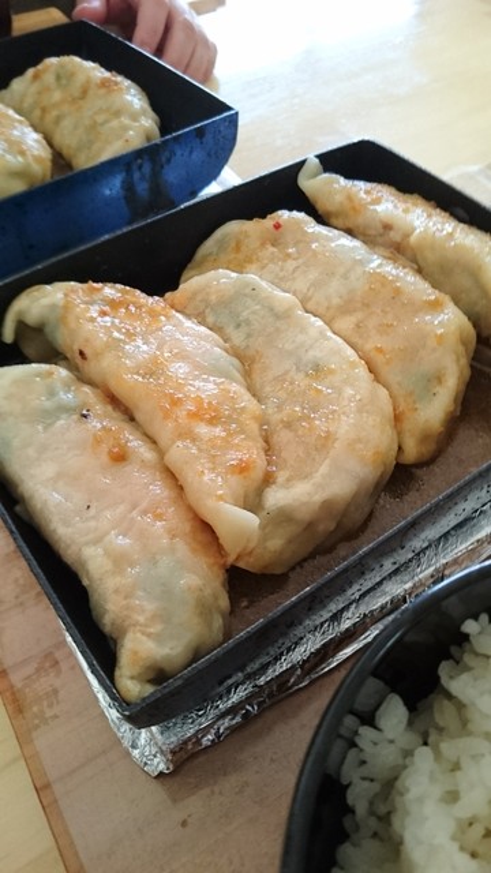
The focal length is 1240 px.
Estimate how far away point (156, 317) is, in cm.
42.6
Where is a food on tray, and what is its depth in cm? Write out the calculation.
Position in the image: (300, 415)
Edge pixels: (251, 276), (344, 535)
Apparent size = √((344 - 251)² + (535 - 276)²) = 275 px
Physical size ≈ 9.0 cm
Depth = focal length × physical size / apparent size = 1240 × 9.0 / 275 = 40.6 cm
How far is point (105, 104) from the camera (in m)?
0.559
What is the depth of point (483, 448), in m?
0.441
